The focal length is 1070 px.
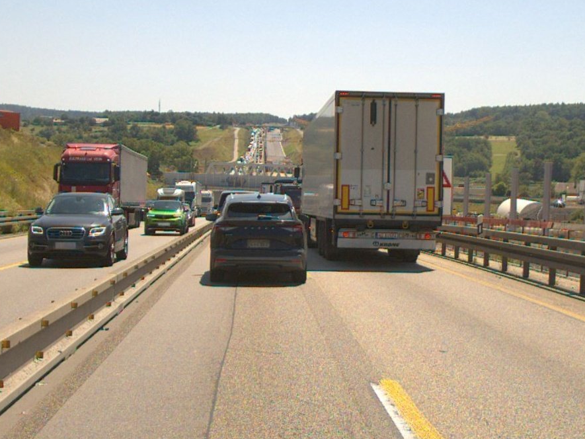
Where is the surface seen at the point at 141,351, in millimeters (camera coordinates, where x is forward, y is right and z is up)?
(10542, -1487, -1243)

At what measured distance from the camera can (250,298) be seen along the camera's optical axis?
1637 cm

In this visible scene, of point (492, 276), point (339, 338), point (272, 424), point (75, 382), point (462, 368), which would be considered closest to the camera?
point (272, 424)

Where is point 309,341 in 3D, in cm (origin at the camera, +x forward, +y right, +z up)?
(1167, 19, -127)

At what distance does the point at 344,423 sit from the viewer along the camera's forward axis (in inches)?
287

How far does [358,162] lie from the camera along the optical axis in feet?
81.6

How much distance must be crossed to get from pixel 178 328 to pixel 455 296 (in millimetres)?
6350

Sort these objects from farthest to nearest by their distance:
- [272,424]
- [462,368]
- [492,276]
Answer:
[492,276] → [462,368] → [272,424]

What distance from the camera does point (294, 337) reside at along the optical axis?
11892mm

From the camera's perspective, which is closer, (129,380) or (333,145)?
(129,380)

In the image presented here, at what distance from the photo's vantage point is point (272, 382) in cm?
889

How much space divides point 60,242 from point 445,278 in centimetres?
869

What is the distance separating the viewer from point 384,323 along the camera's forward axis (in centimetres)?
1332

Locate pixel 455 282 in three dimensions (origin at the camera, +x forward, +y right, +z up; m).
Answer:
(20.45, 3.12, -1.15)

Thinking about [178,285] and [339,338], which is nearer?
[339,338]

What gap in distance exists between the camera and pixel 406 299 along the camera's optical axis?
1678 cm

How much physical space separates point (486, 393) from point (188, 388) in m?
2.40

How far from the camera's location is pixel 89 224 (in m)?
24.2

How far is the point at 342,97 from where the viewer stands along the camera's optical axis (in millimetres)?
24845

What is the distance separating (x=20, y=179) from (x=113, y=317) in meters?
67.0

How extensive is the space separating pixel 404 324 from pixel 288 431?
6.42 meters

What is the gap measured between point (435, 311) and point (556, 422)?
753 centimetres

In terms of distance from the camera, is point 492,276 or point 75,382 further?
point 492,276
